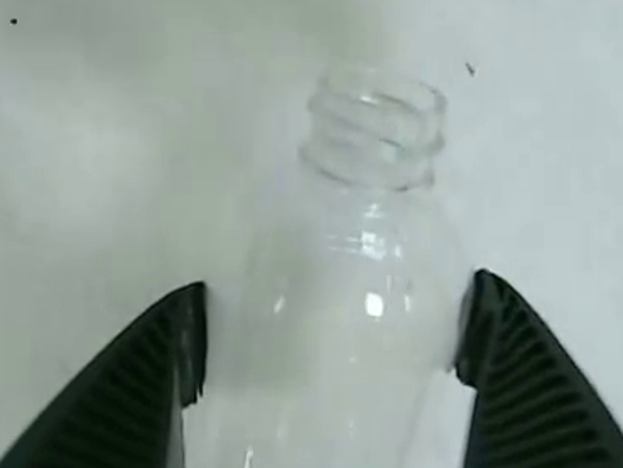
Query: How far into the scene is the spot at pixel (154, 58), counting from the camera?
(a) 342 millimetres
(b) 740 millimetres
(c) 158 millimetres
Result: c
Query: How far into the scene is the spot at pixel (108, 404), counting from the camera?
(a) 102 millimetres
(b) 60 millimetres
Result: a
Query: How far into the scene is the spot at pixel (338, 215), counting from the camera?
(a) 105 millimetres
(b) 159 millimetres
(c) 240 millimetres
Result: b
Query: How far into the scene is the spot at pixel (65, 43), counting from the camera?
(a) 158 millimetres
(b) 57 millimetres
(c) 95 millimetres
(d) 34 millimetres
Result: a
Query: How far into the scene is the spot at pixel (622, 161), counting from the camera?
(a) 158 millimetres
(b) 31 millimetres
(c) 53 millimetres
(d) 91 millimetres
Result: a
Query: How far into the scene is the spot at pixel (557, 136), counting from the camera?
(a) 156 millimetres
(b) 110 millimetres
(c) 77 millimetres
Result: a
